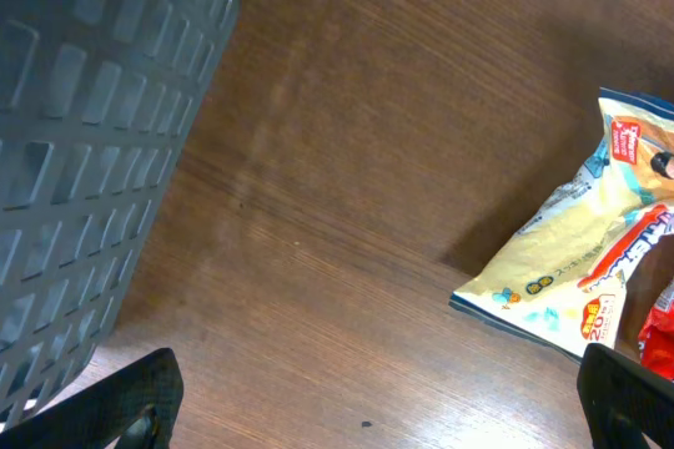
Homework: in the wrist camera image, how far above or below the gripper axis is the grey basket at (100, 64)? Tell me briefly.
Should be 6.0 cm up.
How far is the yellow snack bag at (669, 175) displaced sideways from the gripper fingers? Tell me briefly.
About 16.9 cm right, I think.
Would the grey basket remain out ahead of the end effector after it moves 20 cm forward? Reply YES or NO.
NO
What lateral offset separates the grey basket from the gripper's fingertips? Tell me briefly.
My estimate is 11.0 cm left.
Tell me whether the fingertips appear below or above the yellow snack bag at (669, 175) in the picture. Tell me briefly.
In the picture, the fingertips are below the yellow snack bag at (669, 175).
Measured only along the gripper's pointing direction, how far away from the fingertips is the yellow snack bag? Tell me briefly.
15.4 cm from the fingertips.
